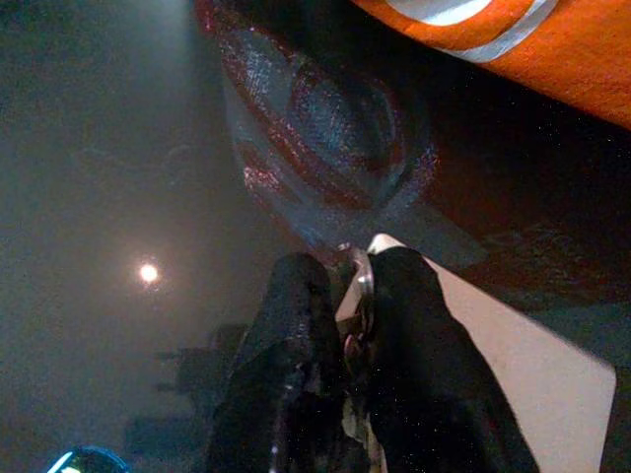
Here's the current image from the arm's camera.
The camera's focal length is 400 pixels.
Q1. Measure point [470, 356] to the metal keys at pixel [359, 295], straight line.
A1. around 2.7 centimeters

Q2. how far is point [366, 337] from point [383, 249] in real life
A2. around 2.2 centimeters

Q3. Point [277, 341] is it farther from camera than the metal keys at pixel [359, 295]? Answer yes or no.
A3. no

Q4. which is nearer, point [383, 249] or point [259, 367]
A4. point [259, 367]

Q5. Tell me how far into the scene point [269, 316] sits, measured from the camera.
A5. around 6.8 centimeters

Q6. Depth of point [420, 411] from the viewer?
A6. around 6.2 centimeters

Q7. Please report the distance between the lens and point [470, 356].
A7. around 6.4 centimeters

